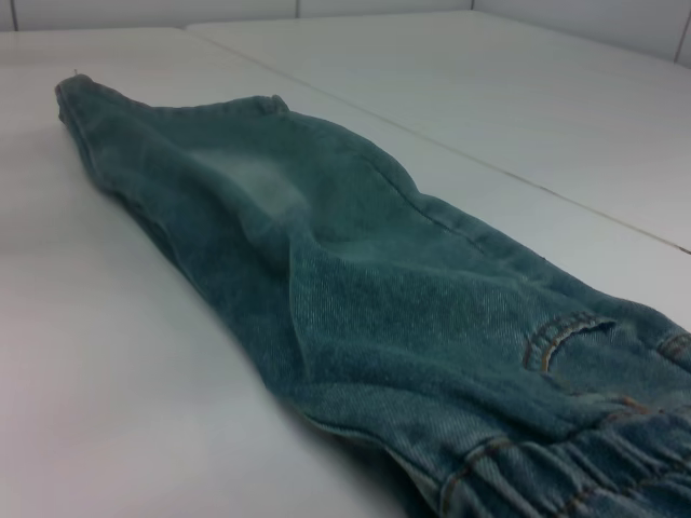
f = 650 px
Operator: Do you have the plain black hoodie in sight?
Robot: no
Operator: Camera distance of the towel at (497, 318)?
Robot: The camera can't see the towel from here.
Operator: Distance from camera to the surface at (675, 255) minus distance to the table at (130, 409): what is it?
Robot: 6.8 inches
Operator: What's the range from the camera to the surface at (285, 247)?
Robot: 12.8 inches
